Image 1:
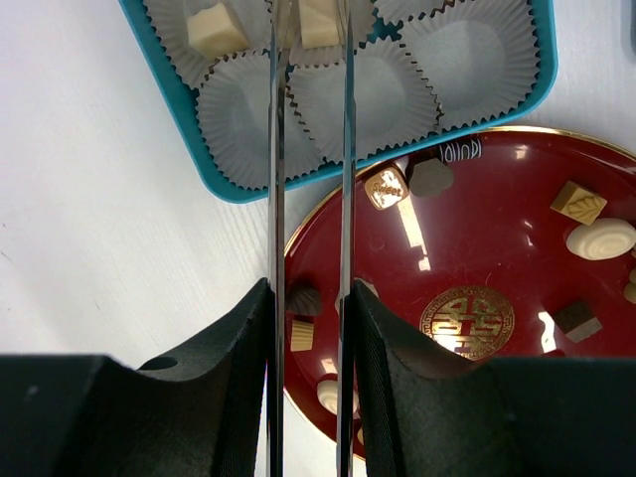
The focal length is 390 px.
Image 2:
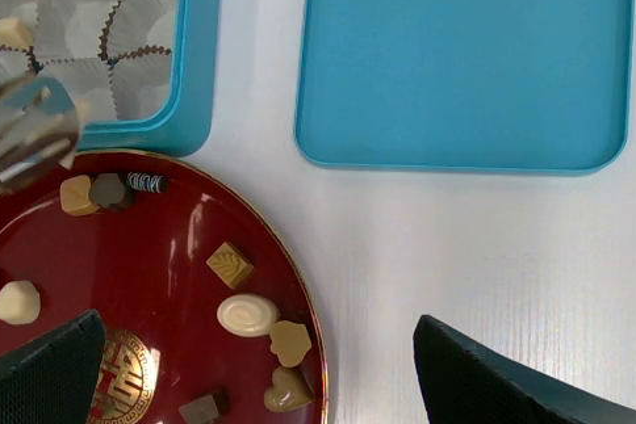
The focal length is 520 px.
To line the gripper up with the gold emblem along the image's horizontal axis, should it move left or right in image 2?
Left.
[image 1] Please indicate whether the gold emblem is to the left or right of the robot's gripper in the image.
Right.
